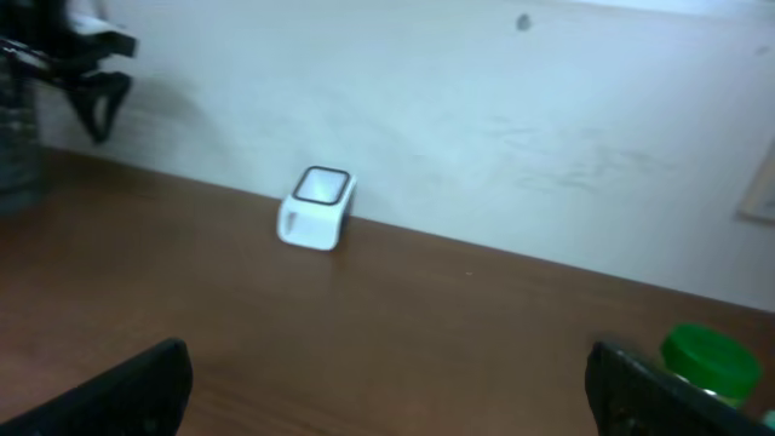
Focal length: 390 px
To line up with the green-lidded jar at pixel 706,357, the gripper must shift right.
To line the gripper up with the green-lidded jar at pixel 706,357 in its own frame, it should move 28.0 cm right and 18.1 cm down.
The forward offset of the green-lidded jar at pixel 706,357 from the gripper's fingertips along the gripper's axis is 18.8 cm.
